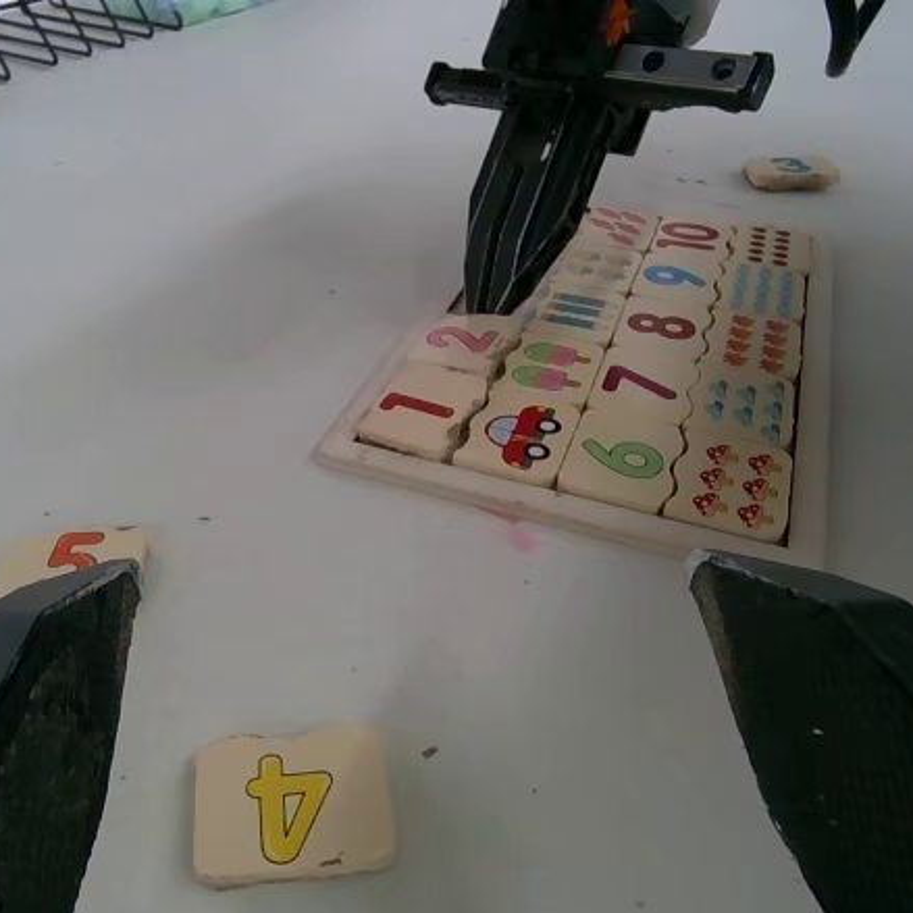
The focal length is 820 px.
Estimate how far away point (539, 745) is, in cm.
15.8
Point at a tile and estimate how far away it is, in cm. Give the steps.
Location: (288, 810)
Edge pixels: (193, 816), (389, 796)
Size in pixels = √((389 − 193)² + (816 − 796)²) = 197 px
True size ≈ 3.5 cm
Depth = focal length × true size / size in pixels = 820 × 3.5 / 197 = 14.6 cm
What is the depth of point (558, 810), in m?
0.148
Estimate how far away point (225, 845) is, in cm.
14.0
